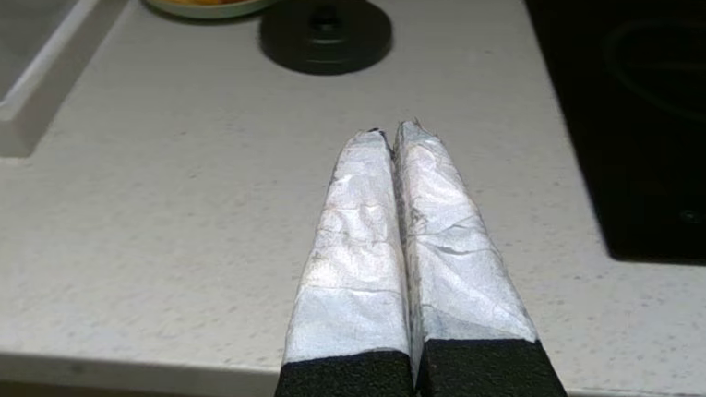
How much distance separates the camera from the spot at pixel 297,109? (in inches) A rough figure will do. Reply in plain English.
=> The spot at pixel 297,109 sits about 21 in away.
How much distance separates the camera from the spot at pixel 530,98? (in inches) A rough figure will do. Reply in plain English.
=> The spot at pixel 530,98 sits about 22 in away.
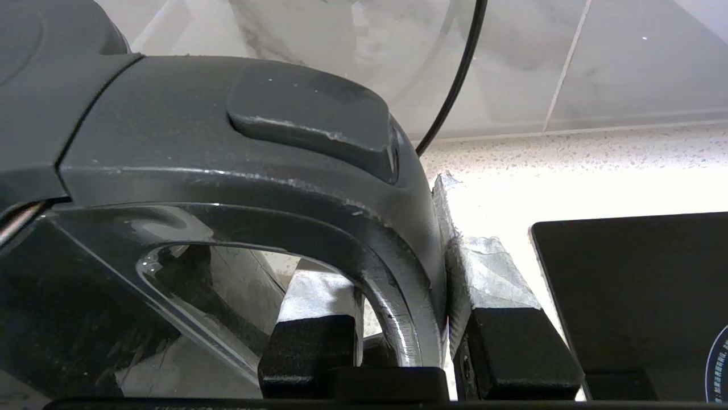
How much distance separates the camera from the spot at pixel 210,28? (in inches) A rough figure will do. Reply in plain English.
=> The spot at pixel 210,28 sits about 10 in away.
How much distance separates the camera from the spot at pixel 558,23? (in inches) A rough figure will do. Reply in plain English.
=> The spot at pixel 558,23 sits about 10 in away.
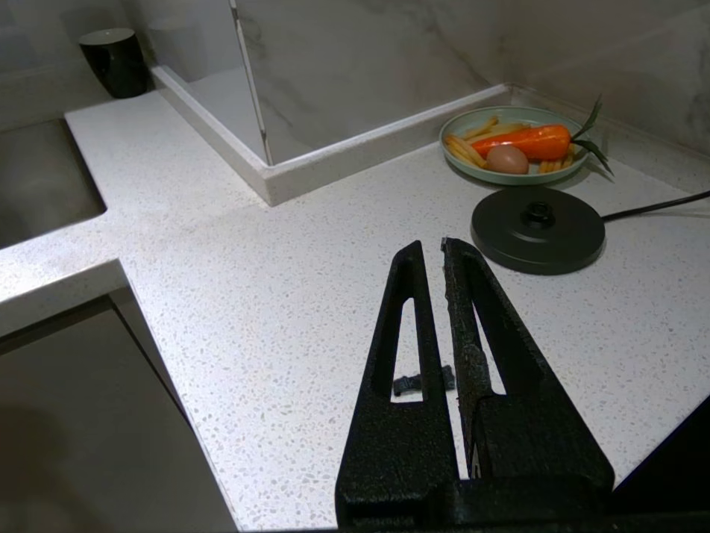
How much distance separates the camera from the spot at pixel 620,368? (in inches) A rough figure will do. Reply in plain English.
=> The spot at pixel 620,368 sits about 14 in away.
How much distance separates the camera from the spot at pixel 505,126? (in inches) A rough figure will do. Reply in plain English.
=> The spot at pixel 505,126 sits about 26 in away.
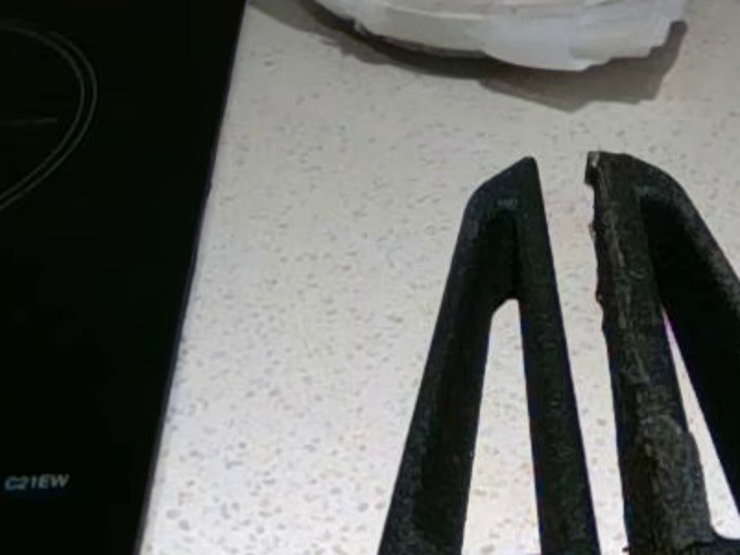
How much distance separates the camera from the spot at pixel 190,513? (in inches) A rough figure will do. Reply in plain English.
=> The spot at pixel 190,513 sits about 16 in away.
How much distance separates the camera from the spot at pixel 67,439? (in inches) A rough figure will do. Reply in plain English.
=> The spot at pixel 67,439 sits about 16 in away.
